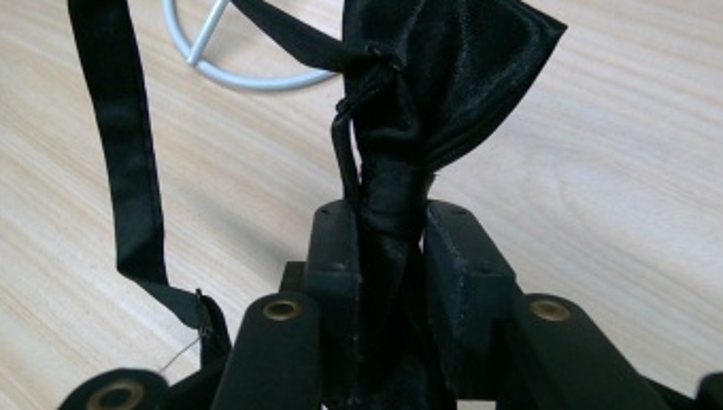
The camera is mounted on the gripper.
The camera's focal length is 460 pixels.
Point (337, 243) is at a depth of 8.4 cm.
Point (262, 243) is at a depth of 20.4 cm.
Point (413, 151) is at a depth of 9.2 cm.
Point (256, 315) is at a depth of 6.9 cm.
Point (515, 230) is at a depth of 18.6 cm.
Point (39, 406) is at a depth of 20.5 cm.
